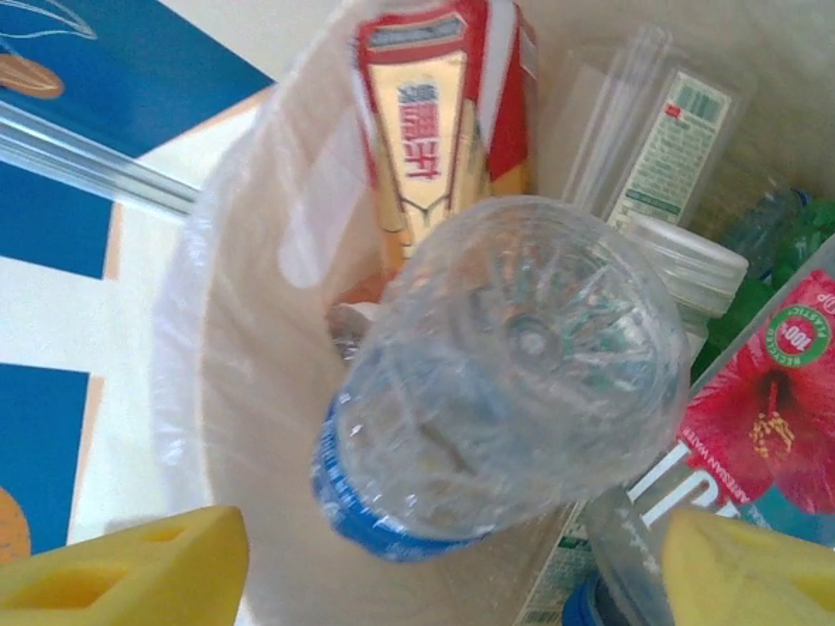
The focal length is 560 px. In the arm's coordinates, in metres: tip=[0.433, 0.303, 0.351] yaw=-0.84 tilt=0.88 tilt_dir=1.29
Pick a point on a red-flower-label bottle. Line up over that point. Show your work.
Red-flower-label bottle: pixel (803, 423)
Spot straight below the gripper: (603, 513)
Error right in the image ≈ 0.052 m
Error up in the image ≈ 0.021 m
Image right, in the arm's axes = (cos(yaw), sin(yaw)) = (cos(-0.84), sin(-0.84)) = (0.667, -0.745)
Image up, in the arm's axes = (-sin(yaw), cos(yaw)) = (0.745, 0.667)
Move = error right × image right + error up × image up = 0.052 × (0.667, -0.745) + 0.021 × (0.745, 0.667) = (0.050, -0.025) m
Goal = tip + move = (0.433, 0.303) + (0.050, -0.025) = (0.483, 0.278) m
Distance to move = √(0.050² + (-0.025)²) = 0.056 m
Lined up already (within 0.02 m)? 0.056 ≥ 0.02, so no
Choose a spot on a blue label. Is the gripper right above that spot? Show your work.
Blue label: pixel (378, 518)
Spot straight below the gripper: (603, 513)
Error right in the image ≈ -0.045 m
Error up in the image ≈ 0.000 m
Image right, in the arm's axes = (cos(yaw), sin(yaw)) = (cos(-0.84), sin(-0.84)) = (0.667, -0.745)
Image up, in the arm's axes = (-sin(yaw), cos(yaw)) = (0.745, 0.667)
Move = error right × image right + error up × image up = -0.045 × (0.667, -0.745) + 0.000 × (0.745, 0.667) = (-0.030, 0.034) m
Goal = tip + move = (0.433, 0.303) + (-0.030, 0.034) = (0.403, 0.337) m
Distance to move = √((-0.030)² + 0.034²) = 0.045 m
Lined up (within 0.02 m)? 0.045 ≥ 0.02, so no
